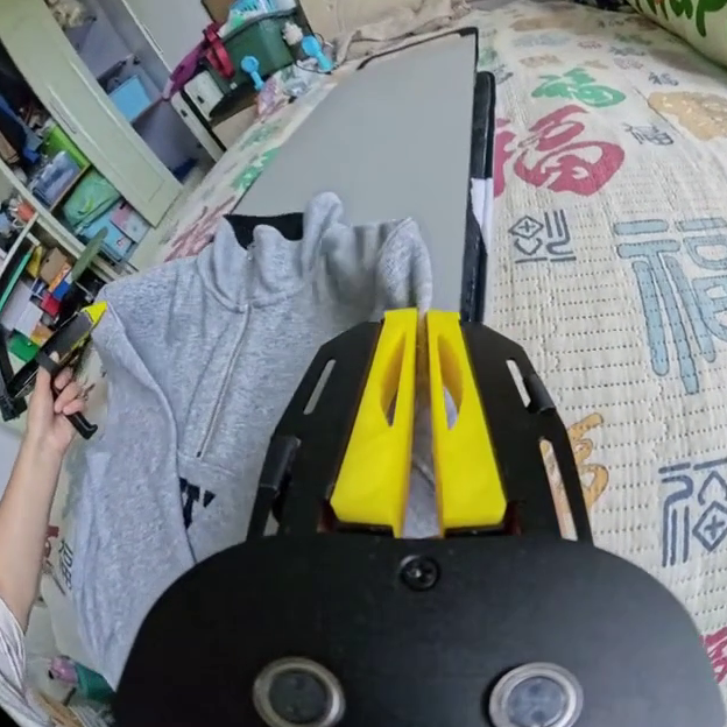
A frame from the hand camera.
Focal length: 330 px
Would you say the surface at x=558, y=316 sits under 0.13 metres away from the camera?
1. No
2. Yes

1. No

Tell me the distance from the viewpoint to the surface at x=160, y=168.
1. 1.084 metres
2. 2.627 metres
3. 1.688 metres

2. 2.627 metres

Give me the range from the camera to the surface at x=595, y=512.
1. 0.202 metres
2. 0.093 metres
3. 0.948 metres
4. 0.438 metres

1. 0.202 metres

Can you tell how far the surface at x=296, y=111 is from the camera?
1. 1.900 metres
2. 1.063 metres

2. 1.063 metres

